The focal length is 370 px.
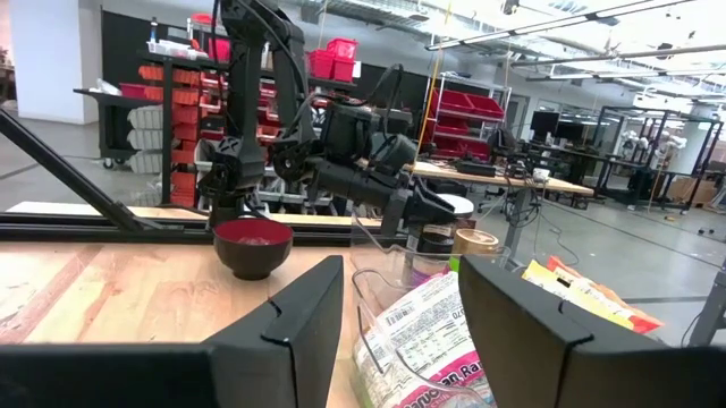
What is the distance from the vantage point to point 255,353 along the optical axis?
0.148 feet

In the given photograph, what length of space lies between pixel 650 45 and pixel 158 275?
6.67 metres

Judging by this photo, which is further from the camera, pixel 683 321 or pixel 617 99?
pixel 617 99

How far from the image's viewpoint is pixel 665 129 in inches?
210.52

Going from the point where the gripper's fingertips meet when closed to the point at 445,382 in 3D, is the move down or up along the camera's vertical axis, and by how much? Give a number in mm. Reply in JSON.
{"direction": "down", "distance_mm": 118}

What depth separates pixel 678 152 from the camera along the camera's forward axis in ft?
17.72

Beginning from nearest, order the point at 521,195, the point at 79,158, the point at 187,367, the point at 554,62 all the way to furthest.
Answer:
the point at 187,367
the point at 521,195
the point at 79,158
the point at 554,62

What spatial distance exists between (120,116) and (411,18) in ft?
12.55

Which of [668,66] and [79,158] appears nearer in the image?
[79,158]

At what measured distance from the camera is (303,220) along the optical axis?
0.78 m

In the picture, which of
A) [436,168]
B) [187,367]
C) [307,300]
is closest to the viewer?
[187,367]

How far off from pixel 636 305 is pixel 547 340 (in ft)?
10.86

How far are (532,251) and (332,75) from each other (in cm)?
247.9

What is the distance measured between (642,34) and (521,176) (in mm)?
4157

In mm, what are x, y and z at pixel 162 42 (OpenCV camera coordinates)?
(-1295, -1044, 2315)

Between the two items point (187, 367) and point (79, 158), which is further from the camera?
point (79, 158)

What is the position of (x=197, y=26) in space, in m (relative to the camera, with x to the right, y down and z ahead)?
(-1.499, -1.605, 3.246)

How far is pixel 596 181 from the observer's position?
5688 millimetres

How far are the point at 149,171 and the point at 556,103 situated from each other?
5.40 metres

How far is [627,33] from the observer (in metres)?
5.02

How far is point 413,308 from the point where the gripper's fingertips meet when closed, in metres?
0.25

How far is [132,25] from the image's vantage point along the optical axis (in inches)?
137.48

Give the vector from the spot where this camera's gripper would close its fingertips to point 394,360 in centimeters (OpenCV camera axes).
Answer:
(1.4, 11.3, 20.0)

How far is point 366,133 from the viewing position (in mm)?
508

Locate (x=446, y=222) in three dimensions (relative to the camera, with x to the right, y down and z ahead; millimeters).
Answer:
(115, 24, 523)

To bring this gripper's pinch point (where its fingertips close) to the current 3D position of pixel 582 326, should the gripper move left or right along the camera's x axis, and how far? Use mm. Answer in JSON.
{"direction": "right", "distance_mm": 27}

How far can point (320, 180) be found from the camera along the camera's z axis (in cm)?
52.3
